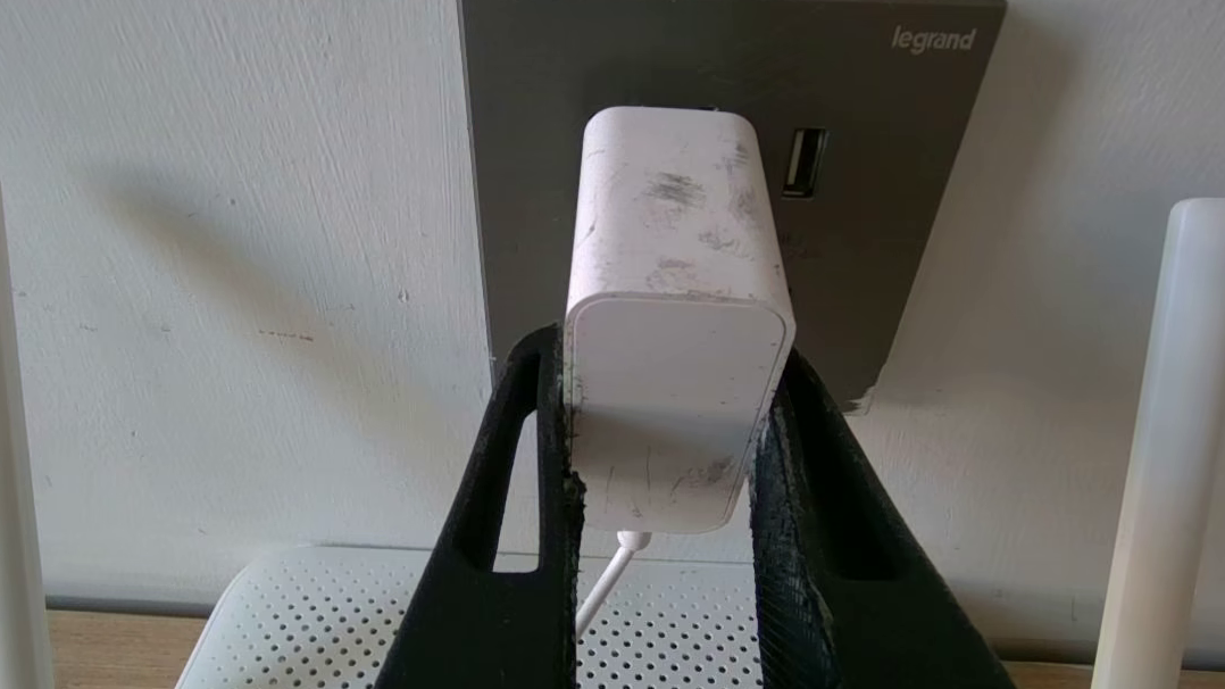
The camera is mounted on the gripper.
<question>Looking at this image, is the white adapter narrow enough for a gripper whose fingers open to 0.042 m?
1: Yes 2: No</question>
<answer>1</answer>
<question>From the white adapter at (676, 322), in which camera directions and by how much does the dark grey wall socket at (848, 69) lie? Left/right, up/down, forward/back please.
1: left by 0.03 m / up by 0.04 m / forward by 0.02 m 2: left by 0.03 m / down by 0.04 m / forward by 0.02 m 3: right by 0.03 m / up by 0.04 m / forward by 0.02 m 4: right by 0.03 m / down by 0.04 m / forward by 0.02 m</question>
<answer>3</answer>
